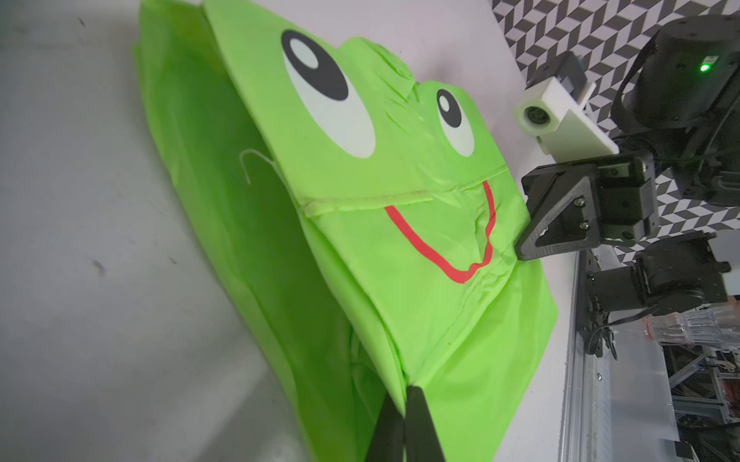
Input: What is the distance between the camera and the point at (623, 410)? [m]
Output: 0.401 m
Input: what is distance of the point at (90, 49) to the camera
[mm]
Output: 96 mm
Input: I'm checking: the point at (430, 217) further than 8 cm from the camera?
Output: Yes
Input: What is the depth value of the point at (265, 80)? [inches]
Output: 3.5 in
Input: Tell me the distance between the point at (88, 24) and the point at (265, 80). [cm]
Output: 7.5 cm
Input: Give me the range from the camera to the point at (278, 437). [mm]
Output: 107 mm
